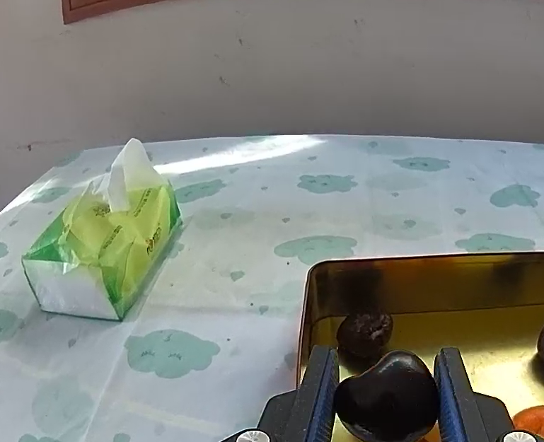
For this image, determine the depth of the glossy dark fruit at (386, 398). Roughly is fine.
Answer:
about 10 centimetres
Please report the distance between the lens and the cloud-print tablecloth at (50, 375). Roughly is fine.
Answer:
about 28 centimetres
Which is nearer to the camera, would you say: pixel (293, 356) or pixel (327, 364)?
Answer:
pixel (327, 364)
Give me the depth of pixel (508, 51). Roughly is fine.
Answer:
about 57 centimetres
Can you tell how far pixel (441, 208) is from the camera? Roughly is fine.
Answer:
about 41 centimetres
From where this photo was taken, how far away is pixel (491, 363)? Roughly is fine.
Answer:
about 24 centimetres
How far is it from pixel (327, 364) over to the glossy dark fruit at (386, 398)? Roughly is fine.
Answer:
about 2 centimetres
Give me the depth of pixel (43, 50). Roughly is fine.
Answer:
about 77 centimetres
